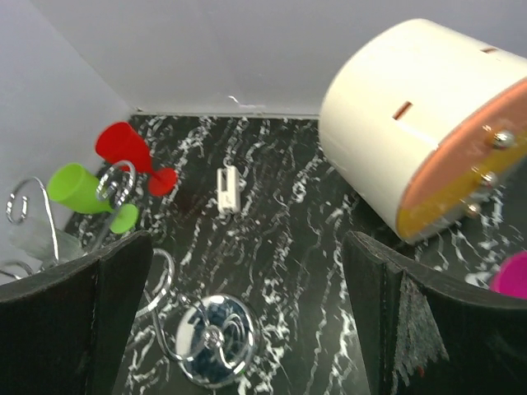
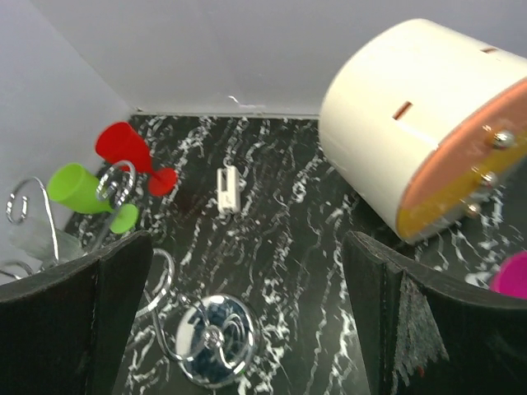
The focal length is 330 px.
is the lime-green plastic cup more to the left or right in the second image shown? Left.
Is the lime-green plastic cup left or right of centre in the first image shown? Left.
